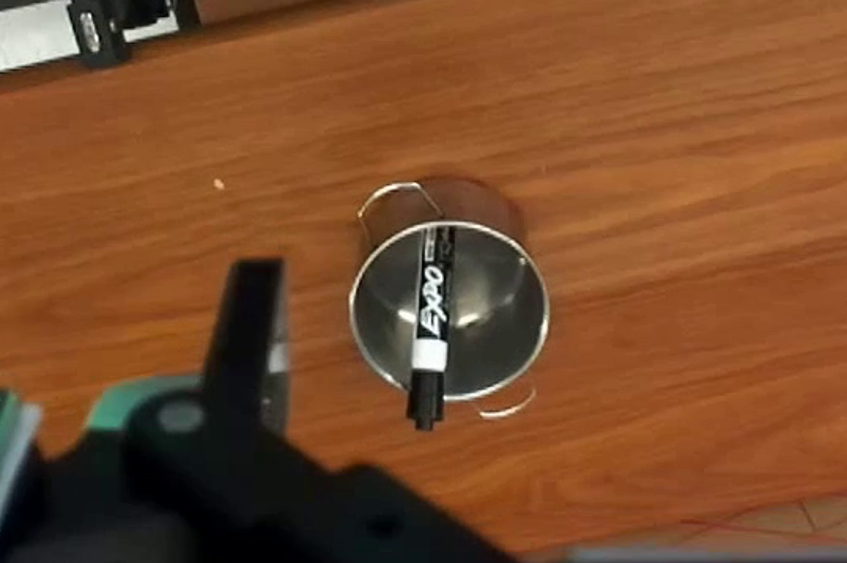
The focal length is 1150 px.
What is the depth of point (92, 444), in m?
0.118
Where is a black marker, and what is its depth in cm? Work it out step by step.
Pixel: (436, 250)
Opposite edges: (424, 430), (439, 226)
Size in pixels = sqrt((439 - 424)^2 + (430 - 226)^2) = 205 px
True size: about 9.9 cm
Depth = focal length * true size / size in pixels = 1150 * 9.9 / 205 = 55.5 cm
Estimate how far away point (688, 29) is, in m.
0.577
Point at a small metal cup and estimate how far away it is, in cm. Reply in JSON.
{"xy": [499, 305], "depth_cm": 61.6}
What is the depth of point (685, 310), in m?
0.635
